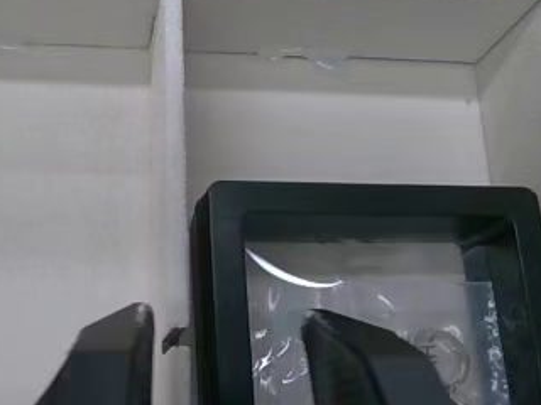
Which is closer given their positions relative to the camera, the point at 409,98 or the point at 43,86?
the point at 43,86

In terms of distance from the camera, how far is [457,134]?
0.550 ft

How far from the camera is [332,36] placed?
15.5cm

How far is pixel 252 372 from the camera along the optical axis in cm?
11.6

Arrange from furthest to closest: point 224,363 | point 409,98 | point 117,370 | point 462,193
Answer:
point 409,98 > point 462,193 > point 224,363 > point 117,370

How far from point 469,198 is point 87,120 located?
0.082 meters

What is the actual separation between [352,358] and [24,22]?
0.103 m

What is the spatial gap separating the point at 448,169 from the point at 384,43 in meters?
0.033

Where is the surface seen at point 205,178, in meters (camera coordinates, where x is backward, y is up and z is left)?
(-0.146, 0.005, 0.015)

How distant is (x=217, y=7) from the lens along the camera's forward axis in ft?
0.466

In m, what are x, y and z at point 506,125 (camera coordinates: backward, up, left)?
(-0.160, 0.017, -0.053)

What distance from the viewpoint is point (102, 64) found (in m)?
0.148

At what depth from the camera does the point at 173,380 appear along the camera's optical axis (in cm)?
10.6

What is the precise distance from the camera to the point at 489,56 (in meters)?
0.167

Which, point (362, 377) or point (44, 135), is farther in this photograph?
point (44, 135)

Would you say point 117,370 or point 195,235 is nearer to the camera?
point 117,370

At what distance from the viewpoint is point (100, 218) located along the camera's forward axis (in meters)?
0.138

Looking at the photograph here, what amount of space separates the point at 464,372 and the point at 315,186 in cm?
5.1

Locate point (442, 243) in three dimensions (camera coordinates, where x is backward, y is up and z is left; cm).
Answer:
(-14.9, -1.0, -3.7)

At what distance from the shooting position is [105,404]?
2.64 inches

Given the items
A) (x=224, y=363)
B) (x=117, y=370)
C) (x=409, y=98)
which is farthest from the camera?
(x=409, y=98)

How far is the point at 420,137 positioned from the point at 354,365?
9.6 centimetres

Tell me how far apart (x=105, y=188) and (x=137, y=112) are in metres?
0.019
